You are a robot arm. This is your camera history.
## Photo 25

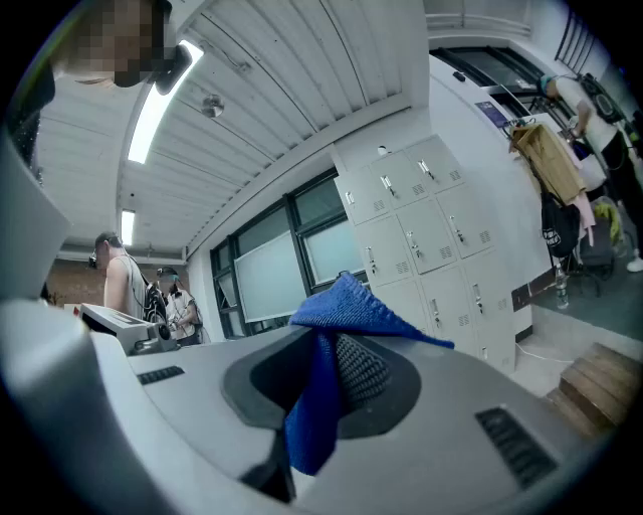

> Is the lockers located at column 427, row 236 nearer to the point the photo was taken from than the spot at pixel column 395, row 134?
yes
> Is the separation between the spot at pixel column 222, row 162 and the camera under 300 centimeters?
yes
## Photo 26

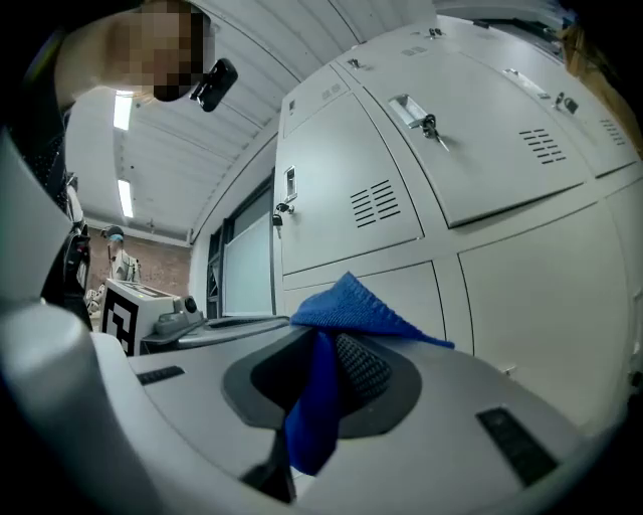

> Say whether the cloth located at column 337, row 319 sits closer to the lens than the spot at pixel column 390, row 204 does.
yes
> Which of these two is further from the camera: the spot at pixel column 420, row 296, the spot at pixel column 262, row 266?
The spot at pixel column 262, row 266 is the farther one.
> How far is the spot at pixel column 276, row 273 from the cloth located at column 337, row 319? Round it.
The distance is about 27 centimeters.
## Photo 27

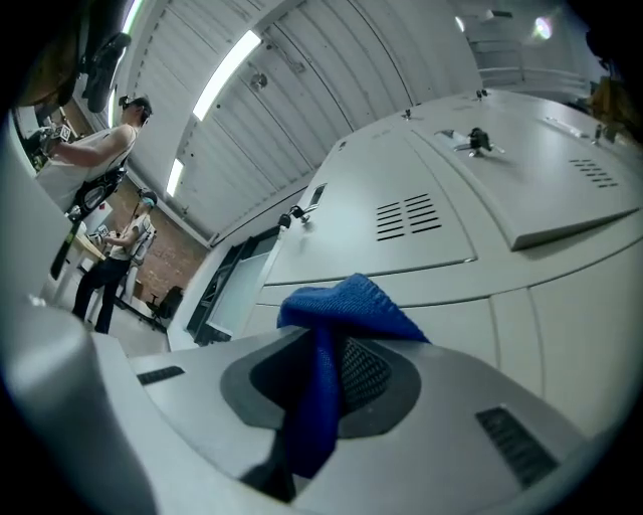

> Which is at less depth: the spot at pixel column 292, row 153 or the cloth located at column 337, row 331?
The nearer one is the cloth located at column 337, row 331.
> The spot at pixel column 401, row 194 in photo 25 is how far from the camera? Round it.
Close to 93 centimeters.
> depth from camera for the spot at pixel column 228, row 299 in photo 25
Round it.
Its depth is about 322 centimeters.
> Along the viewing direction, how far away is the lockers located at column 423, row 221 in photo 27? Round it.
Close to 14 centimeters.
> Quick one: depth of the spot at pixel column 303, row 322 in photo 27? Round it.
Somewhere near 10 centimeters.
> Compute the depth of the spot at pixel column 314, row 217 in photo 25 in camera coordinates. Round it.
Maybe 227 centimeters.
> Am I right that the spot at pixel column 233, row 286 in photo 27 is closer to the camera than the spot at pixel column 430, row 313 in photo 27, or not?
no
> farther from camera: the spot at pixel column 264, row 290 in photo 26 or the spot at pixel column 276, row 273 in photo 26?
The spot at pixel column 264, row 290 in photo 26, I'd say.
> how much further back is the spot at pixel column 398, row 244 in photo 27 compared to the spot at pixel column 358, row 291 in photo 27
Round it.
5 centimeters, approximately.
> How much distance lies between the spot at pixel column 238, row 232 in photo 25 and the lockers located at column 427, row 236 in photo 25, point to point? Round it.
Estimated: 339 centimeters.
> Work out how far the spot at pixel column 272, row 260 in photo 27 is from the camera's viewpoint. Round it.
27 centimeters.
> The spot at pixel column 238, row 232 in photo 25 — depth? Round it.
I'd estimate 308 centimeters.
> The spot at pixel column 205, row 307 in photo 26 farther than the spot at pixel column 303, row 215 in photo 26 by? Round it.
Approximately 256 centimeters.
